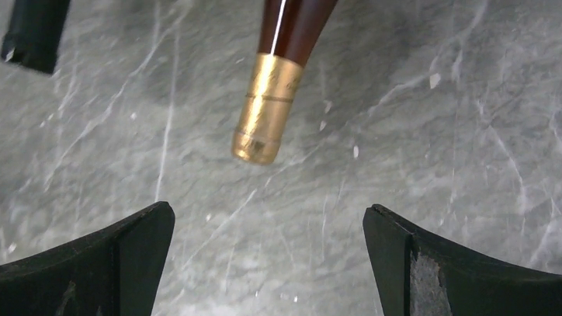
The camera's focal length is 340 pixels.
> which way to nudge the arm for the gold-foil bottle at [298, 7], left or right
right
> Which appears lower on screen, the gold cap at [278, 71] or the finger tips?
the finger tips
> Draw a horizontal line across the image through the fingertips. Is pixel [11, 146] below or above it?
above
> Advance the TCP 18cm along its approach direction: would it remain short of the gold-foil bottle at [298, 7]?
no
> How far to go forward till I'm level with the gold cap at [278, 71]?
8.0cm
